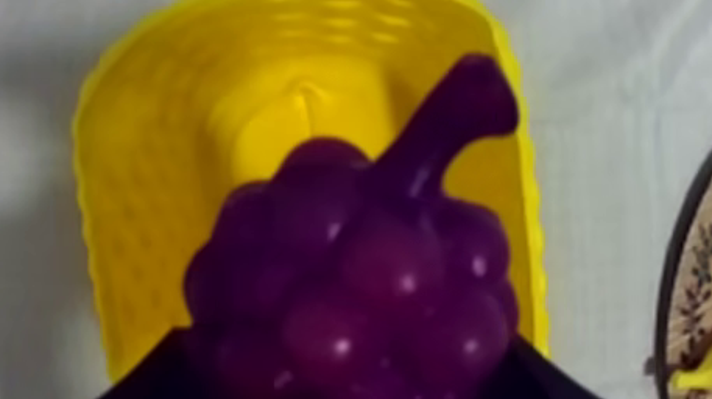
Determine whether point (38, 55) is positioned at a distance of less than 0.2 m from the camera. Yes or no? no
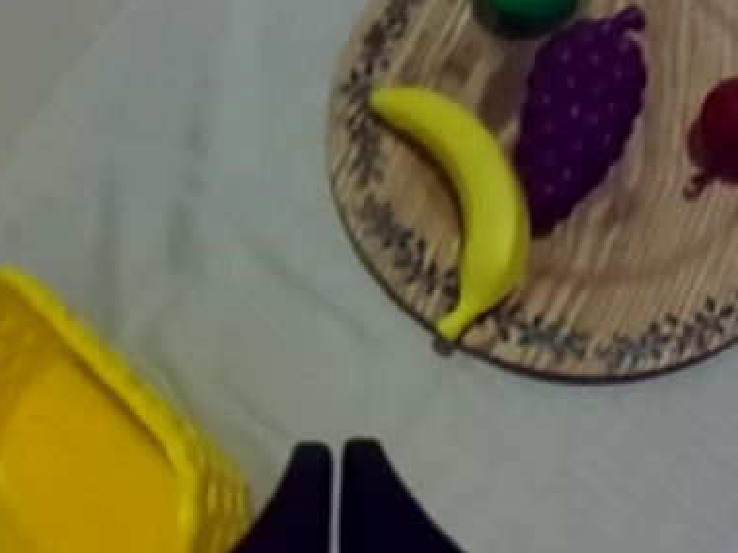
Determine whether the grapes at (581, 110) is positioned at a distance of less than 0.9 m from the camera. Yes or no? yes
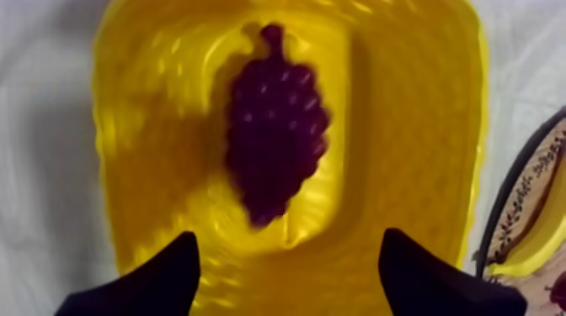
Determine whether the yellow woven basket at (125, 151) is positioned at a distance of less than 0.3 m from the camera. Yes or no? yes
